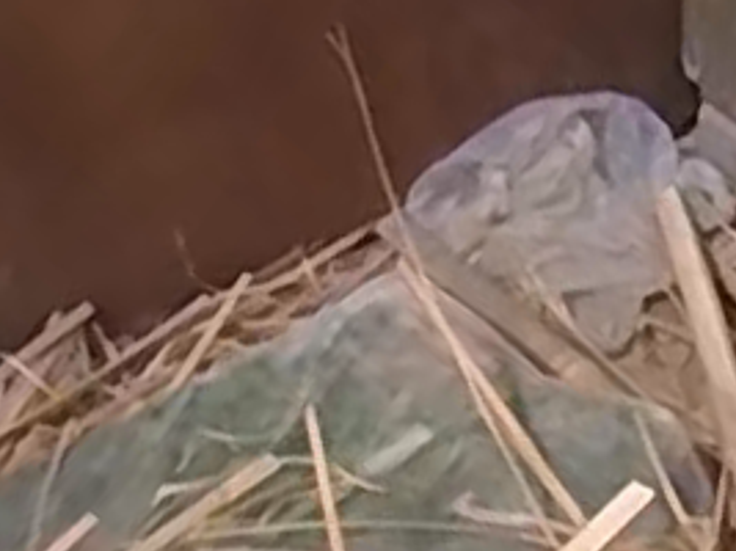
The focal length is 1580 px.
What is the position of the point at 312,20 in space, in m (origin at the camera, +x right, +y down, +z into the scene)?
(-0.036, -0.172, 1.098)

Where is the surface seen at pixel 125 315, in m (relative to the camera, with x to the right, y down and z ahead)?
(-0.171, 0.029, 1.162)

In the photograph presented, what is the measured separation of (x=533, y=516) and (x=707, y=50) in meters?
0.496

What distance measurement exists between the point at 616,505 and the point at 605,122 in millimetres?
493

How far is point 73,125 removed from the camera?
1.075 metres

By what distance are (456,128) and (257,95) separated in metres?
0.163

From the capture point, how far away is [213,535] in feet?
2.952

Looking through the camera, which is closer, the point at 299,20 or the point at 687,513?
the point at 687,513

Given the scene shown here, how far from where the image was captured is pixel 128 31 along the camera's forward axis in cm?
105.6

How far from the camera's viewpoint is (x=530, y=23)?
1.179 m

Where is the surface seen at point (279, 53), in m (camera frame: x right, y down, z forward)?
(-0.058, -0.150, 1.103)

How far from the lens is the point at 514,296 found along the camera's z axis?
115.8 centimetres

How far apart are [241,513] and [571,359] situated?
0.267m

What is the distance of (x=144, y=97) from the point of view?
1.087 m

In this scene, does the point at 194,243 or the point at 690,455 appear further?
the point at 194,243

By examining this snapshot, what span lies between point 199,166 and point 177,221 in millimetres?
45

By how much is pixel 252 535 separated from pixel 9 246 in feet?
1.012

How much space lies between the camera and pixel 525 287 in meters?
1.161

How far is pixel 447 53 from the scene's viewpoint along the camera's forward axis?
1.151 meters

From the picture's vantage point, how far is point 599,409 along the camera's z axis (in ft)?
3.021
